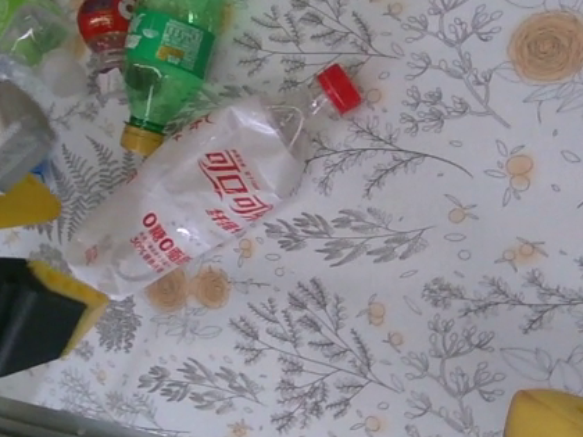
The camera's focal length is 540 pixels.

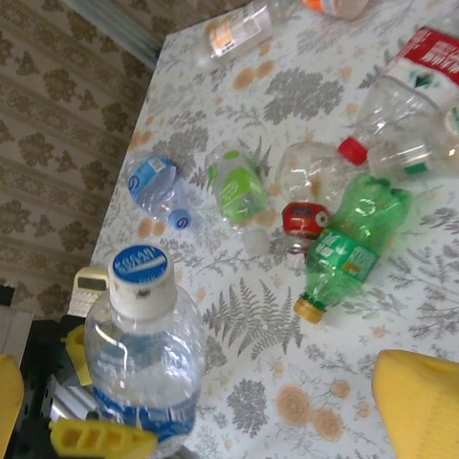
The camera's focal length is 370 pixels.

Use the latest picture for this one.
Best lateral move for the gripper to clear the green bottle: left.
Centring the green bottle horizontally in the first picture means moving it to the right.
